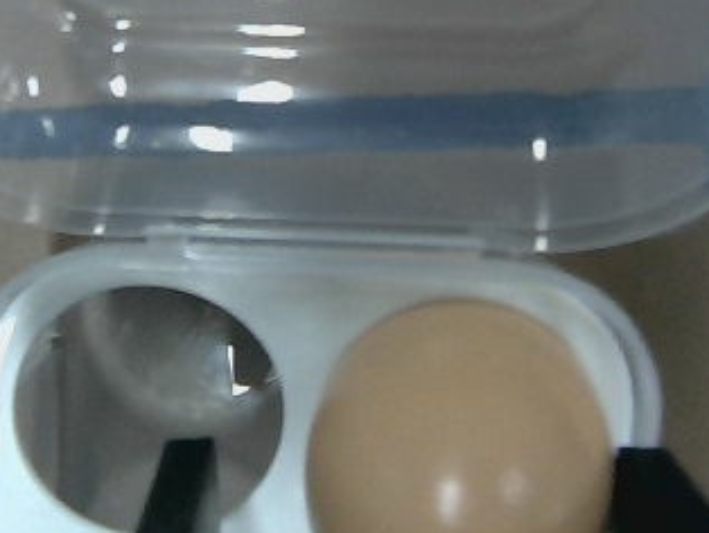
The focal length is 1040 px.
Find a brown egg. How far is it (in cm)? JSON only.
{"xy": [461, 475], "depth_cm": 12.3}
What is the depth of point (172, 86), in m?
0.176
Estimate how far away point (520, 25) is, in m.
0.171
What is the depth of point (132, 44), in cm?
17.5
